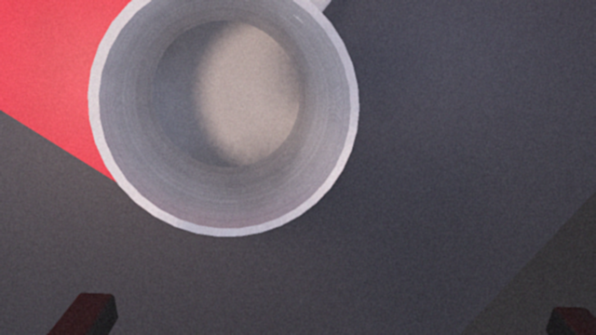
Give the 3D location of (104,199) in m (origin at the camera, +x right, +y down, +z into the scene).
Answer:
(-0.113, 0.019, 0.222)

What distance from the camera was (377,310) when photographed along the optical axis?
10.87 inches

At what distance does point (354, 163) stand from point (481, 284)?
0.144m

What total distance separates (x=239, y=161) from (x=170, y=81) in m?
0.059

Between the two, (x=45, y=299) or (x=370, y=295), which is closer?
(x=45, y=299)

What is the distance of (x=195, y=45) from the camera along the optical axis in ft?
0.678

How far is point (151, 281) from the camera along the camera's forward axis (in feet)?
0.783

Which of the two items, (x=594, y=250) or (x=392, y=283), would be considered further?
(x=594, y=250)

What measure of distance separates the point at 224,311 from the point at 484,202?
0.644 ft

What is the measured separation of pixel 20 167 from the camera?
0.209m

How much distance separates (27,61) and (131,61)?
91mm

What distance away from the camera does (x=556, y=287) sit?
1.228 meters

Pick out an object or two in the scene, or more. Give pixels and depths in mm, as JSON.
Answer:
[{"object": "mug", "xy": [223, 110], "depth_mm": 218}]

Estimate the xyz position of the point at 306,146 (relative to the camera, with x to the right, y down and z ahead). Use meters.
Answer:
(0.004, -0.010, 0.182)

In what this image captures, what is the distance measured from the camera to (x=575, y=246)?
1203 millimetres

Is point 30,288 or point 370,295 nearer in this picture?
point 30,288

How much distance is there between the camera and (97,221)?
224 mm

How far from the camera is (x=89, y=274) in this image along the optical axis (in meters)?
0.230
